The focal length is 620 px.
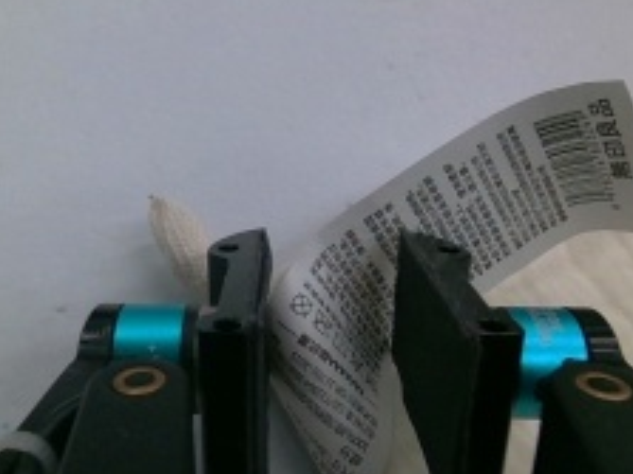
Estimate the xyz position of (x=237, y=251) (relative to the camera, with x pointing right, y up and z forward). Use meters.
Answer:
(-0.012, -0.002, 0.088)

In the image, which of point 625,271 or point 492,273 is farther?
point 625,271

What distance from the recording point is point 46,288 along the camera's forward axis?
0.107 meters

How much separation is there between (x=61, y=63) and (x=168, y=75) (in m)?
0.024

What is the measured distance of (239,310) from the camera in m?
0.071

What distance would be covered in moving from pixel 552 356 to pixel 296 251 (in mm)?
56

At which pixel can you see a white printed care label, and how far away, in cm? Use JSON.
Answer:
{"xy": [464, 200], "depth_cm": 10.4}

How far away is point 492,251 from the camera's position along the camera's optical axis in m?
0.106

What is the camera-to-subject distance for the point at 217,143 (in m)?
0.129

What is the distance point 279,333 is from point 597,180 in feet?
0.208

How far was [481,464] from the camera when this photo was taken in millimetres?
71

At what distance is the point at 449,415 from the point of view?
7.4 cm

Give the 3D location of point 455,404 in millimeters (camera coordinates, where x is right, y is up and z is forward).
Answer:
(16, -20, 72)

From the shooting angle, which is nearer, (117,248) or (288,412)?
(288,412)

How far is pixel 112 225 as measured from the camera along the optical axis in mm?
115

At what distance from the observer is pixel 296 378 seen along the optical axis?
85 millimetres

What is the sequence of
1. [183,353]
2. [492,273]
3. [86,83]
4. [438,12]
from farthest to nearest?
1. [438,12]
2. [86,83]
3. [492,273]
4. [183,353]

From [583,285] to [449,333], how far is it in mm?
67
